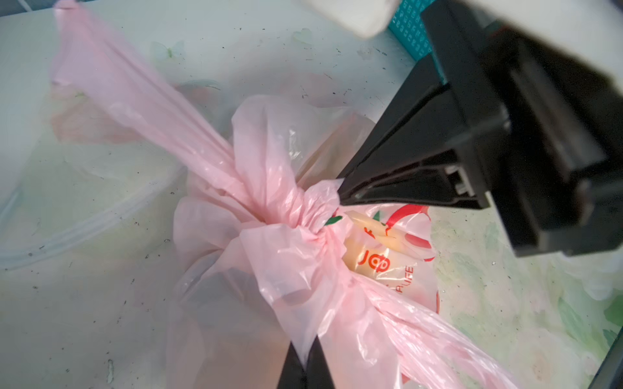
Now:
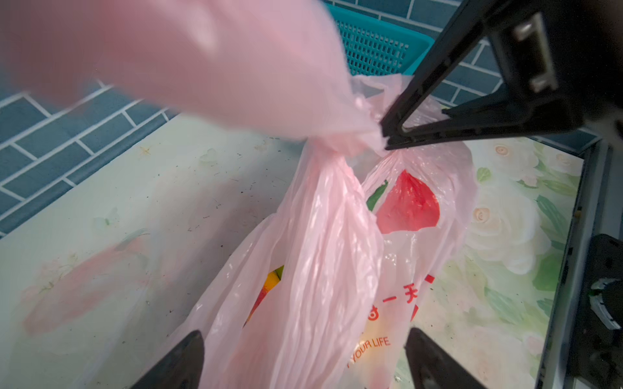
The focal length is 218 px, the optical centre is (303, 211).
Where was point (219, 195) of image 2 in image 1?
[308, 85]
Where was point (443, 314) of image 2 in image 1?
[515, 304]
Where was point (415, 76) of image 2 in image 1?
moved
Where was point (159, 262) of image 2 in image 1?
[227, 125]
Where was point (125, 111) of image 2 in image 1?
out of view
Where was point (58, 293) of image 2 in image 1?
[97, 107]
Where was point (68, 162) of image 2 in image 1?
out of view
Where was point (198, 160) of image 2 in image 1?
[290, 34]
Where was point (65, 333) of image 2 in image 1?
[102, 155]
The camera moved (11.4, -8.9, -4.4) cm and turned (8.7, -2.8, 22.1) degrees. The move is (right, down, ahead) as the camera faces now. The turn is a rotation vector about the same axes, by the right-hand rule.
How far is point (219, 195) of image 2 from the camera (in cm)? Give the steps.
Same point in image 1: (308, 85)
Lens distortion: small, but non-square pixels can throw off triangulation
Estimated depth: about 38.4 cm
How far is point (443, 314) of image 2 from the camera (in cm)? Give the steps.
Same point in image 1: (515, 304)
Lens distortion: small, but non-square pixels can throw off triangulation
Estimated depth: about 28.3 cm
